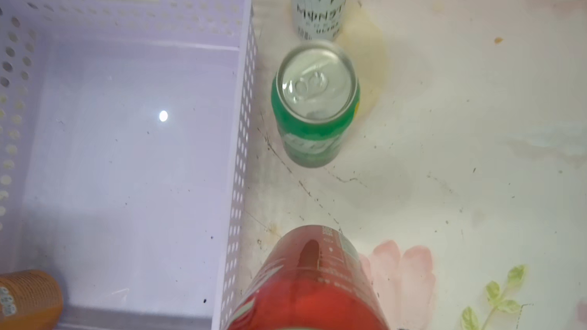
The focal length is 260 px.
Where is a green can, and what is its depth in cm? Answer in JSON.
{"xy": [314, 86], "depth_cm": 17.7}
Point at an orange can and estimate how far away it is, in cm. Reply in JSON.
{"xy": [8, 308], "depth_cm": 21.6}
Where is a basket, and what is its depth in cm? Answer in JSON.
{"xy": [94, 93], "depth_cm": 29.3}
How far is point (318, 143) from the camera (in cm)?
19.6
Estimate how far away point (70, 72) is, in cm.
29.5
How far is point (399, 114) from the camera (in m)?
0.294
